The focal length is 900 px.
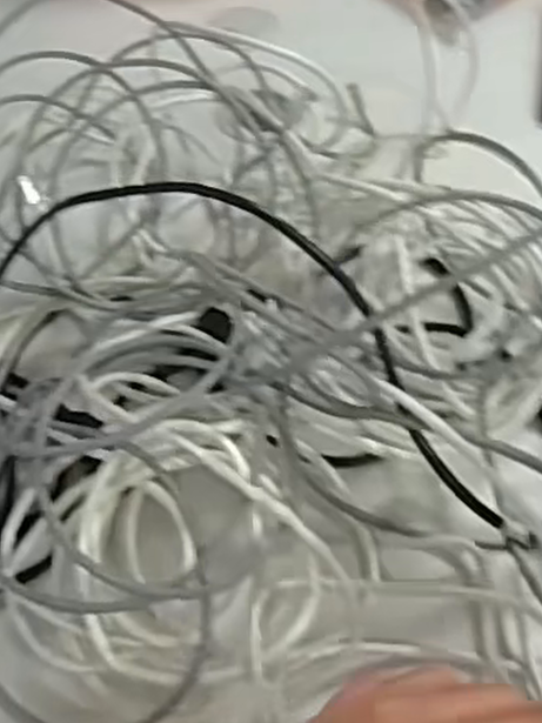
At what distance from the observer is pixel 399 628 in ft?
1.555

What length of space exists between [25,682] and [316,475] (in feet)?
0.574

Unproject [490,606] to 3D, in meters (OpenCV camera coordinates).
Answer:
(0.104, 0.113, 0.479)

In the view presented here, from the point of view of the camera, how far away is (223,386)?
484mm

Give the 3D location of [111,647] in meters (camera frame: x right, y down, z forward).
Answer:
(-0.072, 0.122, 0.424)

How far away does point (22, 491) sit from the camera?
0.479 meters

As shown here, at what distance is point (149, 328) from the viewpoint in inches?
20.86

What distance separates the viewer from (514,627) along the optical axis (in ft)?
1.551

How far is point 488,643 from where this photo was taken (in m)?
0.471

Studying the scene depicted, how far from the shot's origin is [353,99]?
2.236ft

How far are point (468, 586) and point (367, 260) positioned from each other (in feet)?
0.623

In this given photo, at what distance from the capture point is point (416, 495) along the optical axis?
1.671ft

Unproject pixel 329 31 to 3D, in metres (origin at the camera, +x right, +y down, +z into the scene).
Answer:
(0.053, -0.295, 0.772)

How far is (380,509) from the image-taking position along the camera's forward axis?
505 mm
